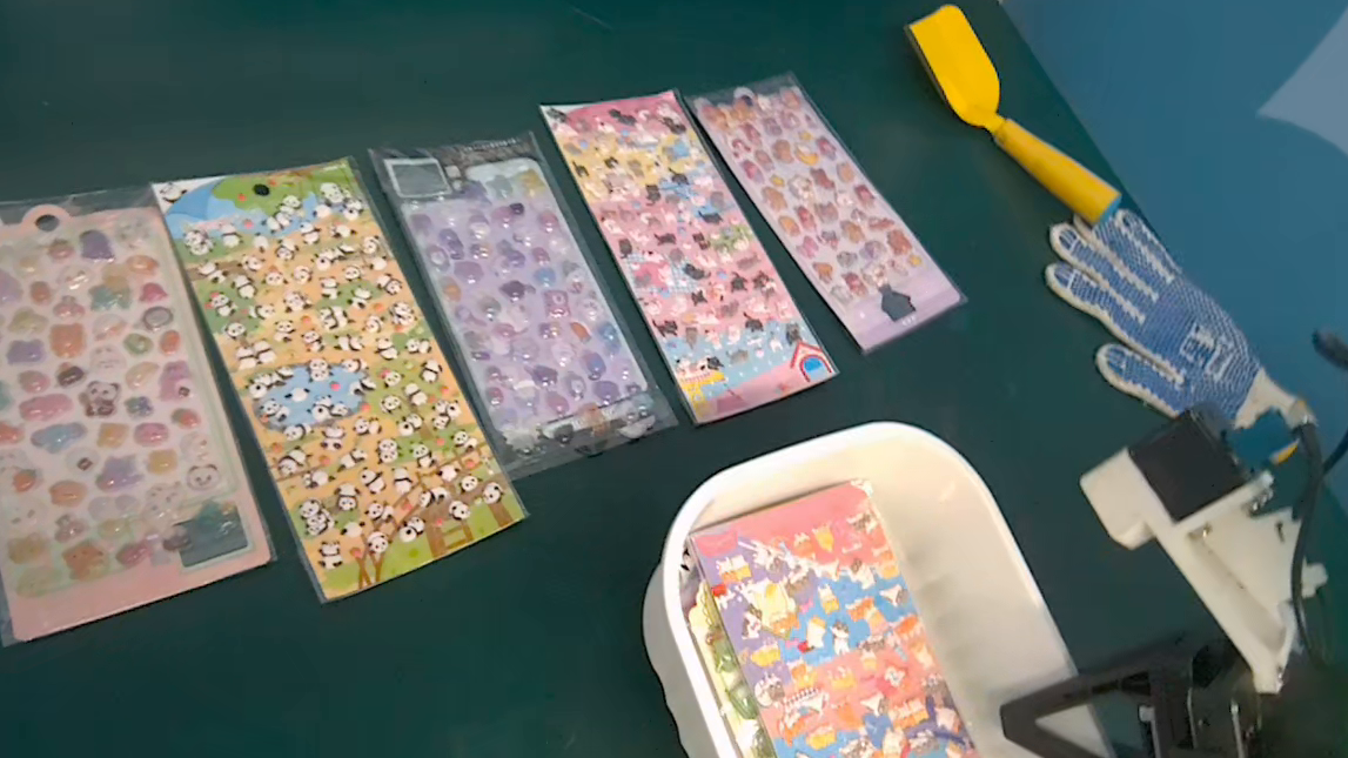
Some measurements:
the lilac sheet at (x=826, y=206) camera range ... 52 cm
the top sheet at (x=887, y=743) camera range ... 35 cm
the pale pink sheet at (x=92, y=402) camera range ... 34 cm
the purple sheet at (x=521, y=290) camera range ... 43 cm
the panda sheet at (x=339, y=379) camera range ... 38 cm
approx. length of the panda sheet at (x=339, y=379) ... 21 cm
